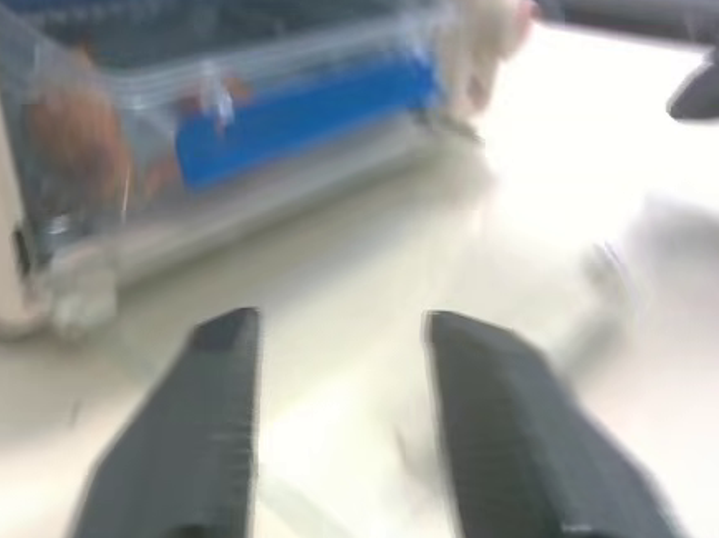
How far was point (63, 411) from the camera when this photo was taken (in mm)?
203

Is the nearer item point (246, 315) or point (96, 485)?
point (96, 485)

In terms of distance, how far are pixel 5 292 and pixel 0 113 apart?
0.210 ft

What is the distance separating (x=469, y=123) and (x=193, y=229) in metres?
0.214

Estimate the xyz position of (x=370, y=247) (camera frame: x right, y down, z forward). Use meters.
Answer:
(0.004, -0.010, 0.306)

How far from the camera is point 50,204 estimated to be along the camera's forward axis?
217mm

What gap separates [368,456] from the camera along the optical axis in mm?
202

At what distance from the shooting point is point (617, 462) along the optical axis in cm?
6.6

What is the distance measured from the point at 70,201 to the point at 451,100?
22.7 cm

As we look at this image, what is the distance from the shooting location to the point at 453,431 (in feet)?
0.278

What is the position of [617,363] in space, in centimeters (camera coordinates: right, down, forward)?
(9.7, 3.6, 25.4)

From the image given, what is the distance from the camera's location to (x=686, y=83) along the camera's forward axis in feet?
1.152

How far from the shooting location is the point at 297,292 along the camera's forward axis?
270 mm

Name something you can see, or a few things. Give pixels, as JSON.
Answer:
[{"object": "container", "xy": [216, 110]}]

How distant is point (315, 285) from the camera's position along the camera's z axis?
0.904 feet

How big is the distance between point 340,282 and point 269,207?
45 mm
